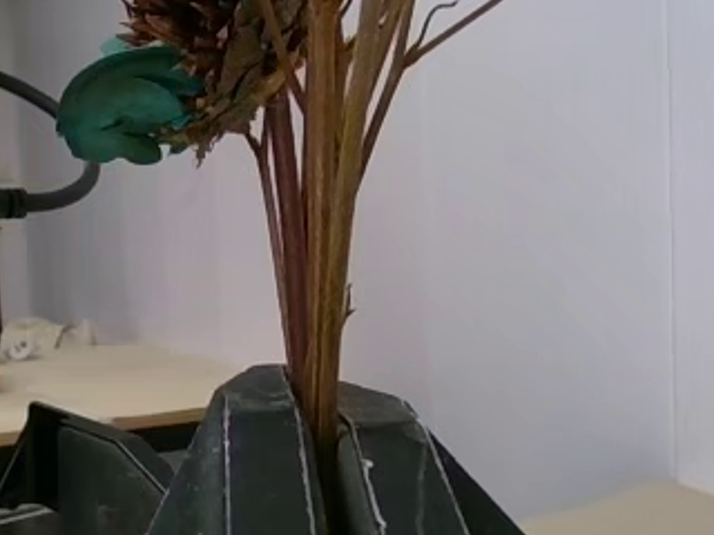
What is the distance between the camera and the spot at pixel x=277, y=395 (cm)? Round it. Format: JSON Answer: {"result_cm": 8}
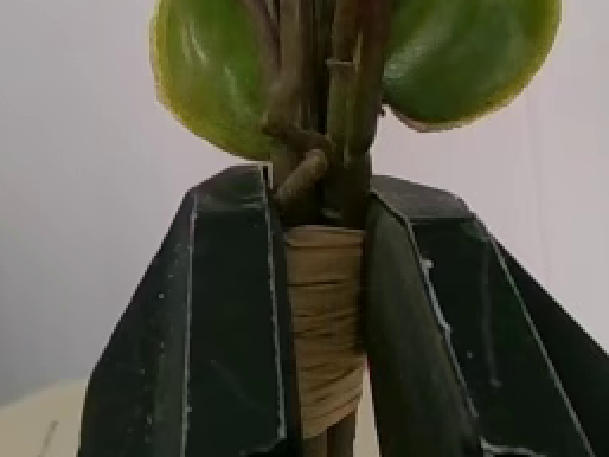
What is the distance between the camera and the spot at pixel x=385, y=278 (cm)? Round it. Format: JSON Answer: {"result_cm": 9}
